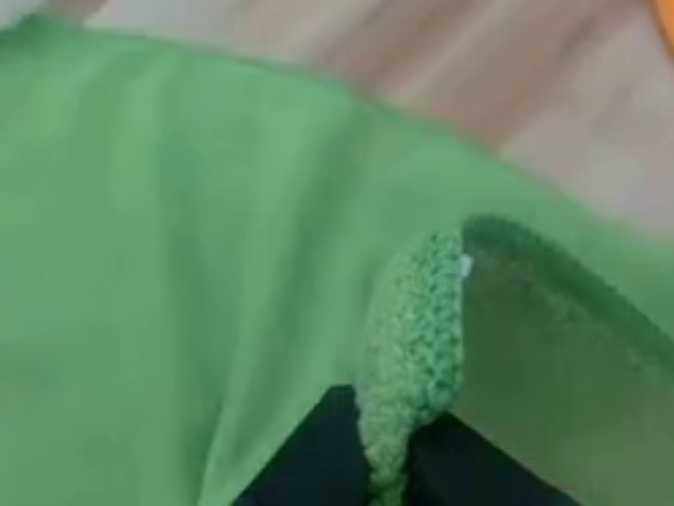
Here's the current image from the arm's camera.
[request] Find the distance between point (1, 455) and point (318, 174).
A) 143 millimetres B) 74 millimetres
[reply] A
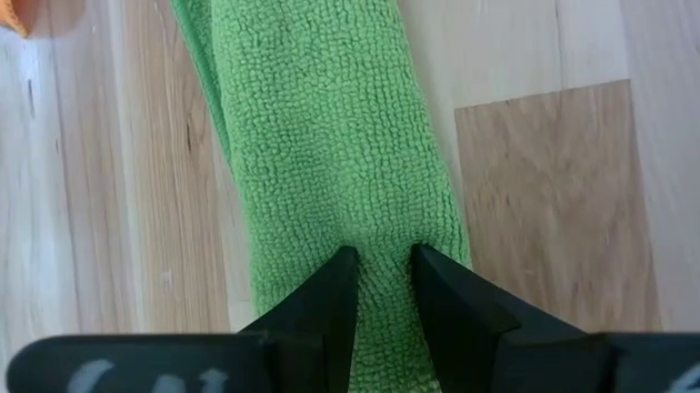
[request] Find the distance between point (222, 16) and point (92, 38).
A) 245 millimetres B) 152 millimetres C) 59 millimetres D) 95 millimetres
[reply] C
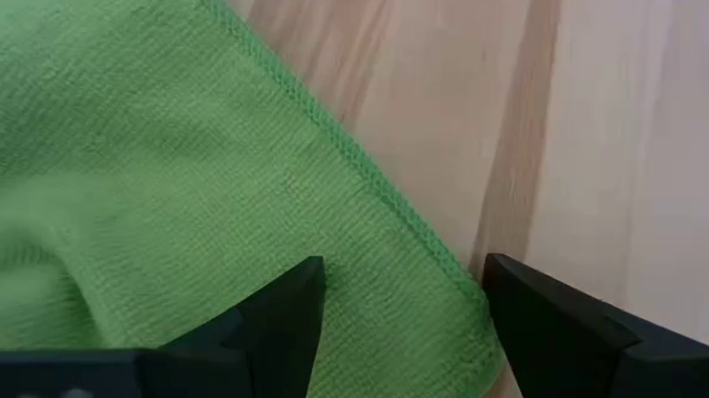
[request] Find the distance between point (57, 242) and point (58, 111).
A) 210 millimetres B) 38 millimetres C) 67 millimetres D) 118 millimetres
[reply] B
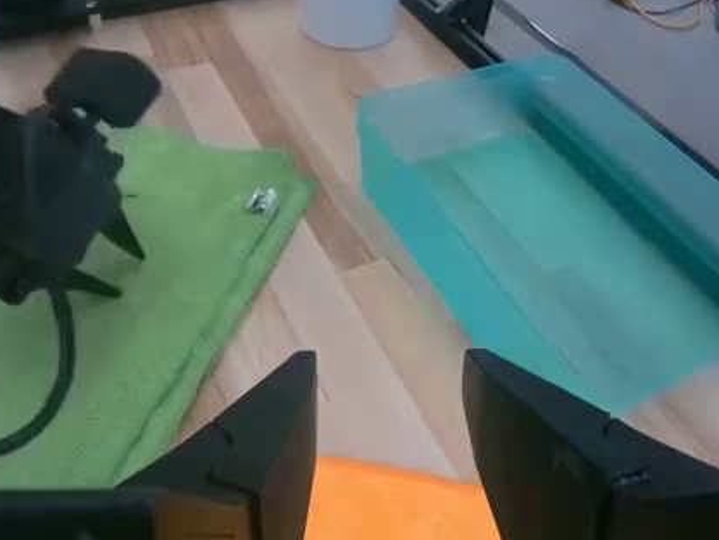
[request] Find the distance between point (349, 278) and point (514, 242).
A) 213 millimetres B) 125 millimetres C) 43 millimetres D) 73 millimetres
[reply] B
